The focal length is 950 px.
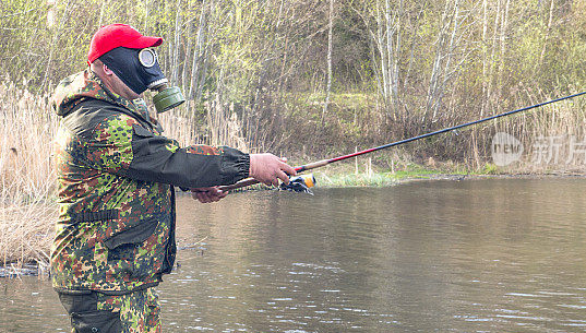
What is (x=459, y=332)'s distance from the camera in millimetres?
6687

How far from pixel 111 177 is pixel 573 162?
1896cm

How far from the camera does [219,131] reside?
1651 centimetres

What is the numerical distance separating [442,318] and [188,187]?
3.96 meters

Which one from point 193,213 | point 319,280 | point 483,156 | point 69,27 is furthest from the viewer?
point 483,156

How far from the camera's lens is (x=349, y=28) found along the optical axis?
92.8 feet

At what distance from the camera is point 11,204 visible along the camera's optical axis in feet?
30.4

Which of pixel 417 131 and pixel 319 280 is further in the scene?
pixel 417 131

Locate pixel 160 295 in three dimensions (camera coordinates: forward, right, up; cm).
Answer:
(776, -108, -105)

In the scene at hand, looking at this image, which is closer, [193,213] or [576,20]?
[193,213]

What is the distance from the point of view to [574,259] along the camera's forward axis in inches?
395

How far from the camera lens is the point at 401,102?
2259 cm

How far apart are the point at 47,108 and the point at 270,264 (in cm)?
450

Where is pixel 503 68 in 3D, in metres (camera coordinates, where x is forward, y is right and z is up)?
(23.16, 5.16, 2.40)

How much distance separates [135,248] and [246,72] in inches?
699

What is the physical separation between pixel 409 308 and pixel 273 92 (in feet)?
49.5

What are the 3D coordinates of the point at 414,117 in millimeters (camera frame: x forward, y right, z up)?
(22346, 2858, 1159)

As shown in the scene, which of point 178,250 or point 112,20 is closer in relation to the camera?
point 178,250

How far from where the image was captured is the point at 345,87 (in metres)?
30.3

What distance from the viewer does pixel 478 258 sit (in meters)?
10.1

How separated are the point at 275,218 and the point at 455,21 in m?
10.6

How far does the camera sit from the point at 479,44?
22649mm

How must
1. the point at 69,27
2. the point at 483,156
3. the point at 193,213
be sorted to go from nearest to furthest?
1. the point at 193,213
2. the point at 69,27
3. the point at 483,156
